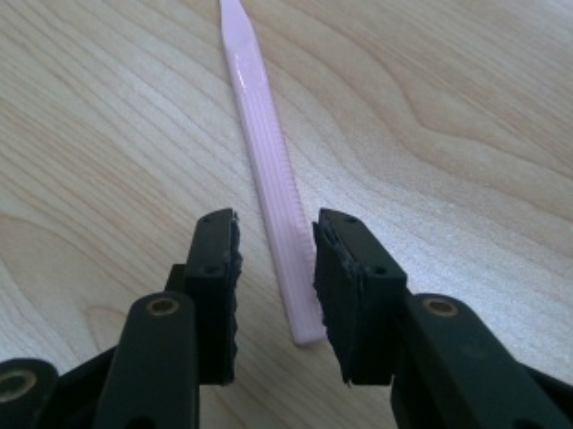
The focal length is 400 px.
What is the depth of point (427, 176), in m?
0.131
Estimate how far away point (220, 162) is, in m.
0.141
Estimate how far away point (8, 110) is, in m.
0.156
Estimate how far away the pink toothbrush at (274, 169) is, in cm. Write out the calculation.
Actual size ≈ 1.2 cm
Opposite edges: (255, 174), (289, 166)
Size in the image = √((289 − 255)² + (174 − 166)²) = 35 px
Distance = focal length × actual size / size in the image = 400 × 1.2 / 35 = 13.7 cm
